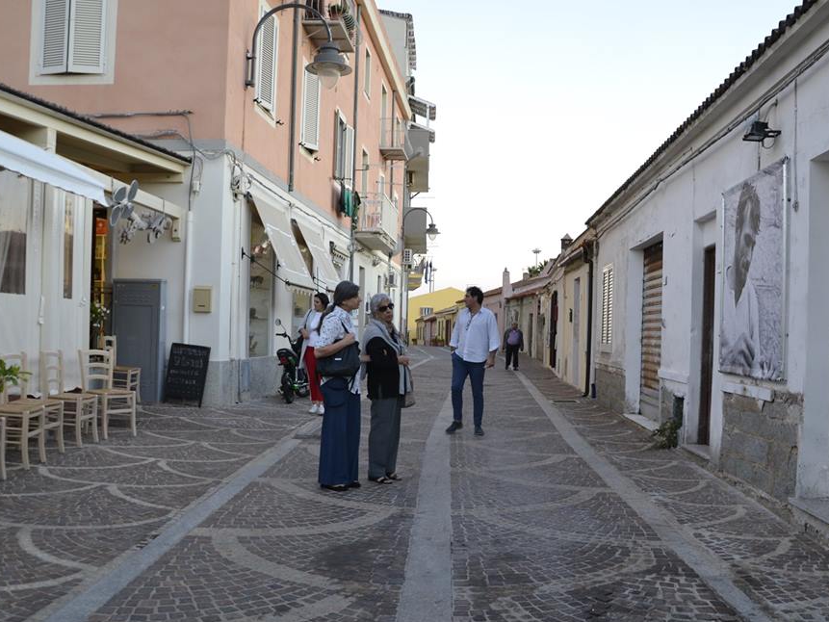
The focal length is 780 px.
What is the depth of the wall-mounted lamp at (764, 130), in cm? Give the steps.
Opposite edges: (746, 129), (780, 134)
Physical size ≈ 26.8 cm
Apparent size = √((780 − 746)² + (134 − 129)²) = 34 px
Distance from the camera = focal length × physical size ÷ apparent size = 780 × 26.8 ÷ 34 = 614.8 cm
